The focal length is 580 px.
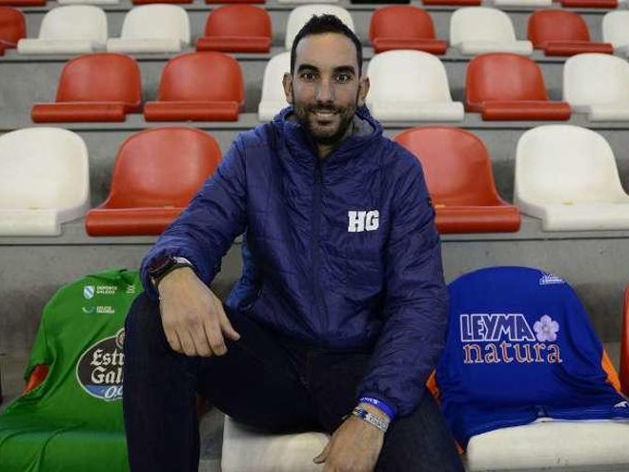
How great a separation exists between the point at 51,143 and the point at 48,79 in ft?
3.13

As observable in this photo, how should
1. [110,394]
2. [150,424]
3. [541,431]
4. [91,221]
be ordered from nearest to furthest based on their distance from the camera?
[150,424]
[541,431]
[110,394]
[91,221]

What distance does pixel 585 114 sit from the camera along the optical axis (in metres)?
1.94

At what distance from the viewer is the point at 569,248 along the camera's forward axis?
1508 millimetres

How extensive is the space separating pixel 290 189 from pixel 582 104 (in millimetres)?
1578

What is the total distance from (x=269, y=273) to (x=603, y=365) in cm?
67

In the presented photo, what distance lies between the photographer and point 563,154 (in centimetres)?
171

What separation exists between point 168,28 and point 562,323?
2.41 m

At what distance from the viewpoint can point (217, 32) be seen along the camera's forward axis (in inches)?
118

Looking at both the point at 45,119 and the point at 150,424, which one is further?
the point at 45,119

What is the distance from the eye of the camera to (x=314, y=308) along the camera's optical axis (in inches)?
35.8

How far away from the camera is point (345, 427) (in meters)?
0.74

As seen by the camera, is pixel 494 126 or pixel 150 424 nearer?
pixel 150 424

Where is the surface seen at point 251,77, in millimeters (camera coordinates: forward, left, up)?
(2548, 275, 689)

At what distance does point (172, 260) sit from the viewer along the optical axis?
793 millimetres

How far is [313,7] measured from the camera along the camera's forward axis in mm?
2823

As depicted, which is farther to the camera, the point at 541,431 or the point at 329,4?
the point at 329,4

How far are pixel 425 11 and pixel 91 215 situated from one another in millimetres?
2297

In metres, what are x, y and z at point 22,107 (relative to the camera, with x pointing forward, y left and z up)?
(2.52, 1.23, 0.54)

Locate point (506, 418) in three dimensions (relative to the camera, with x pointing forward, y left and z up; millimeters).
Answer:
(951, -319, -302)

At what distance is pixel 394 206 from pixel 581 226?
745 mm

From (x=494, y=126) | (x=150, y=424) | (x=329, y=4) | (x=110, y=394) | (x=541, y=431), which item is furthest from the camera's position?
(x=329, y=4)

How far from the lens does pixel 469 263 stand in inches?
58.4
